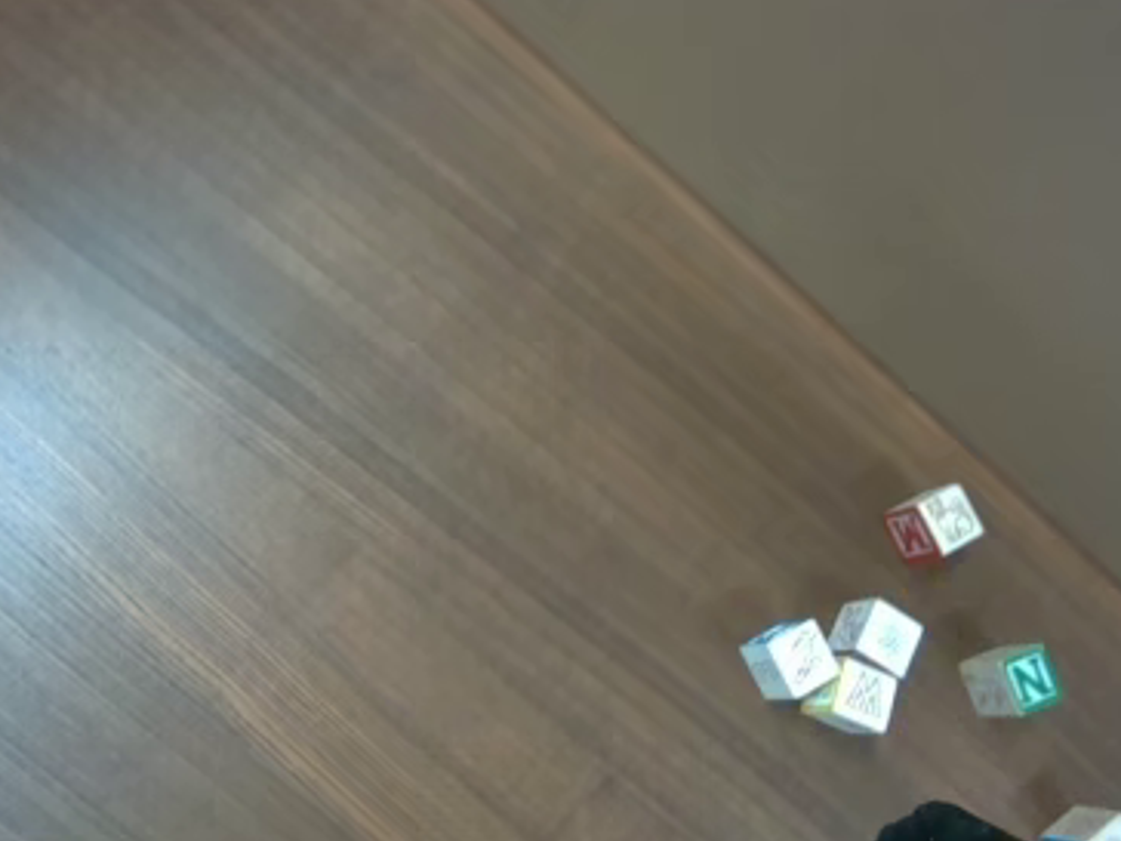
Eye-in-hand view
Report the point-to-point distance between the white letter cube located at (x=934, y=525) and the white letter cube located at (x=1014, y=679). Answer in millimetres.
89 mm

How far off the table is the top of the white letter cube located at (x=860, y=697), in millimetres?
30 mm

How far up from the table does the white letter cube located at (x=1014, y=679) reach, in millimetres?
32 mm

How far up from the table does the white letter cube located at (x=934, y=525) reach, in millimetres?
31 mm

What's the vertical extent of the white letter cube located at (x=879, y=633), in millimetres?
30 mm

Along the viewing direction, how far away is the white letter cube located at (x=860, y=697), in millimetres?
494 mm

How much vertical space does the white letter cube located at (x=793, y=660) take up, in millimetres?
30 mm

